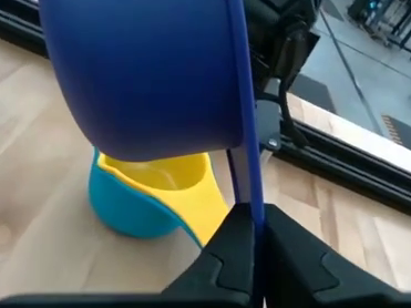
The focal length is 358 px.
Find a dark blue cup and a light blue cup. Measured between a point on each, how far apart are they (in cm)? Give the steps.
Dark blue cup: at (144, 59), depth ~ 8.9 cm
Light blue cup: at (126, 207), depth ~ 23.1 cm
Difference in the image plane ~ 6.8 cm
Depth difference = 23.1 - 8.9 = 14.2 cm
Straight-line distance = sqrt(difference in the image plane**2 + depth difference**2) = sqrt(6.8**2 + 14.2**2) = 15.7 cm
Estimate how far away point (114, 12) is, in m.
0.086
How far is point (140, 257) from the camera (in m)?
0.249
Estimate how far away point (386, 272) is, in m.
0.349
